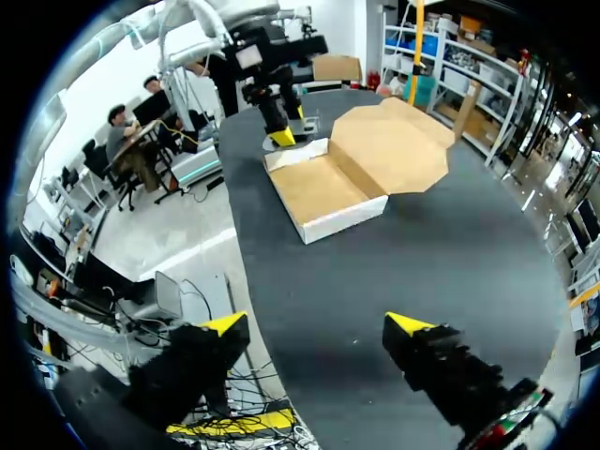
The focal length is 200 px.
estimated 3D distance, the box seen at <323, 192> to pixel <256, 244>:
0.149 m.
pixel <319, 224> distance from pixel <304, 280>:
0.079 m.
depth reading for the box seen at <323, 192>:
0.346 m.
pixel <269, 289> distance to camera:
0.261 m.
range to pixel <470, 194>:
0.343 m.
